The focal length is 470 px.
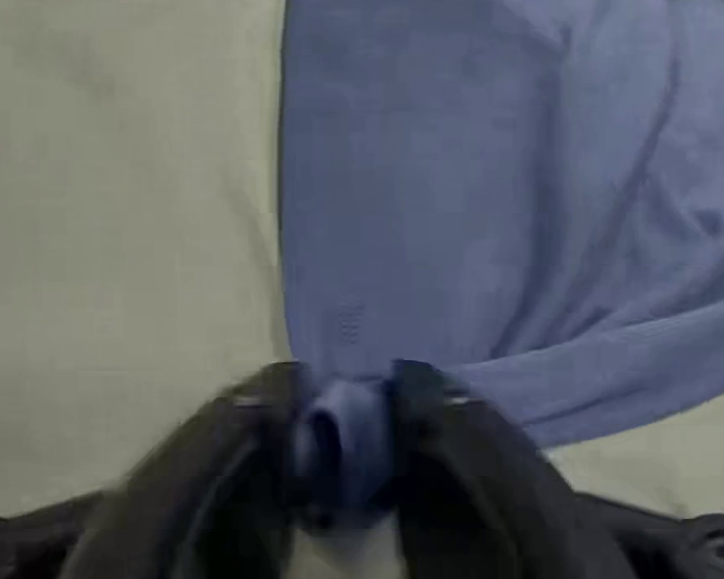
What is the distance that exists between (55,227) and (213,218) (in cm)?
5.0

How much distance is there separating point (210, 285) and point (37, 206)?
6.3 centimetres

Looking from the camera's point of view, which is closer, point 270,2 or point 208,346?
point 208,346

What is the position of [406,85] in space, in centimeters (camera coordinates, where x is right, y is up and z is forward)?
(1.7, 7.5, 16.2)

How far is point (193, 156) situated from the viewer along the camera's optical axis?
0.464 feet

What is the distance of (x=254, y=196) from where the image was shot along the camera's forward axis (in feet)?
0.458

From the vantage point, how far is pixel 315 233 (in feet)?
0.441

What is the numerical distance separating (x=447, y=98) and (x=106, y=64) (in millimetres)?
133

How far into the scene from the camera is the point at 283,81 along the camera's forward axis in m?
0.157

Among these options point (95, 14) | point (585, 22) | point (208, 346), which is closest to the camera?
point (208, 346)

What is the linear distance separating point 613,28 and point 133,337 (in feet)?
0.891

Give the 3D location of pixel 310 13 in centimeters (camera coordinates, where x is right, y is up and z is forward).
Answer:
(-2.1, 11.5, 17.2)

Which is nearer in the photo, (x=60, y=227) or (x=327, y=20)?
(x=60, y=227)

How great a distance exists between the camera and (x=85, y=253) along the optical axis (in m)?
0.121

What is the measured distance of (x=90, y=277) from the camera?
4.71 inches

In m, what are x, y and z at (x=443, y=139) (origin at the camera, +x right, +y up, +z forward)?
(0.028, 0.051, 0.154)

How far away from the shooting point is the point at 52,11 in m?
0.148

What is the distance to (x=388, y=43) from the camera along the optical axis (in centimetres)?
17.1

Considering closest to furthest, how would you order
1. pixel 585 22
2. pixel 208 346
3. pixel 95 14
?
pixel 208 346, pixel 95 14, pixel 585 22

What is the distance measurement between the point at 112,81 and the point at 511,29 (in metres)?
0.177

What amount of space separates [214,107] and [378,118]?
5.9 centimetres

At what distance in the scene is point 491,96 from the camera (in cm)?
16.6
